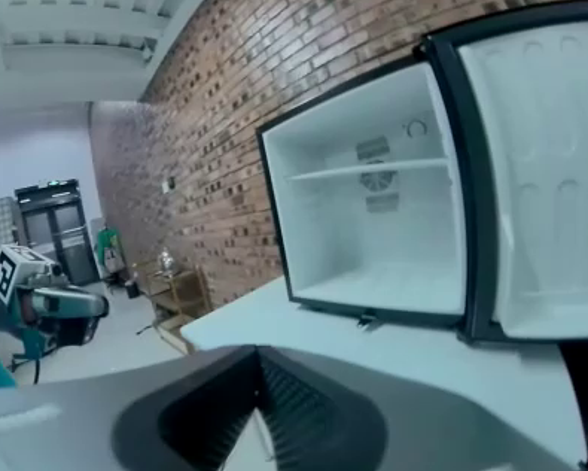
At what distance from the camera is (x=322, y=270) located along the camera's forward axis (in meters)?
0.61

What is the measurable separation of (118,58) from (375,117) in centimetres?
235.2

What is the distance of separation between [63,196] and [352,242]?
6450 mm

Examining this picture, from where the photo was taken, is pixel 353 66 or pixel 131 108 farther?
pixel 131 108

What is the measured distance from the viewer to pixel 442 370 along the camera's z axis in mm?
282

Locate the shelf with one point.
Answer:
[365, 169]

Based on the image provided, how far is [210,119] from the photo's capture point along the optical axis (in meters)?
1.15

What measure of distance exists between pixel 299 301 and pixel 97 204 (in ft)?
19.79

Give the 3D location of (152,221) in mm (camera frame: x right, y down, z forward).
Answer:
(-1500, -160, 2098)

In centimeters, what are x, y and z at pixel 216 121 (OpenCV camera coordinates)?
(-41.4, -64.1, 112.4)

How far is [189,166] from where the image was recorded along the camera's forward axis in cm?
139.3

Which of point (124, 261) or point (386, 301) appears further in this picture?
point (124, 261)

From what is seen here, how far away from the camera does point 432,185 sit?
0.48m

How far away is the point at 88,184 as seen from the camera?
3.98m

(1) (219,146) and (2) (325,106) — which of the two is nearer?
(2) (325,106)

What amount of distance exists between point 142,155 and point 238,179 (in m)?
1.64

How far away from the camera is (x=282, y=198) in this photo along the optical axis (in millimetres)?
523

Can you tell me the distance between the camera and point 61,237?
369.3cm
